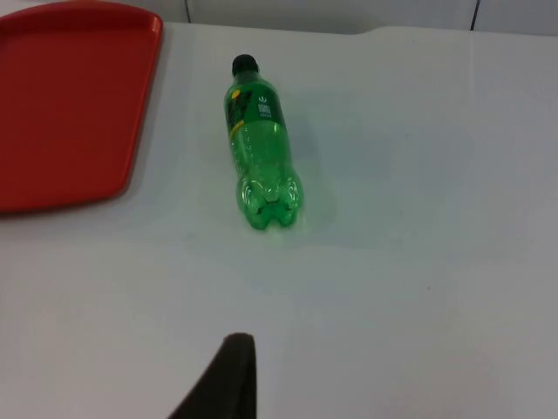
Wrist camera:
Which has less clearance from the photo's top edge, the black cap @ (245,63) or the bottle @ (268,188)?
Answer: the black cap
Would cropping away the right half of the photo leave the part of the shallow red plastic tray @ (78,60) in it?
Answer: yes
